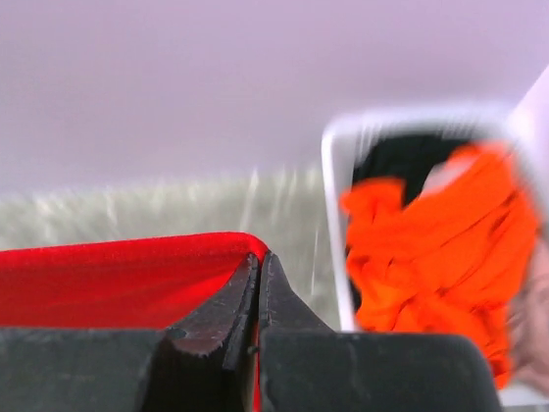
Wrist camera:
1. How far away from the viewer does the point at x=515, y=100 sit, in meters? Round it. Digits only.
0.50
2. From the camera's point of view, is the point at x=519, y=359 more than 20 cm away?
Yes.
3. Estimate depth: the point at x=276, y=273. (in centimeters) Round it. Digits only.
12
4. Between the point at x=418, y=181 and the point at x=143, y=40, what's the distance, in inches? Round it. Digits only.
13
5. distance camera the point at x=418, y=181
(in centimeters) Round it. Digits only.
46
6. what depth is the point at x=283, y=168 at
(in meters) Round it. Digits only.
0.61
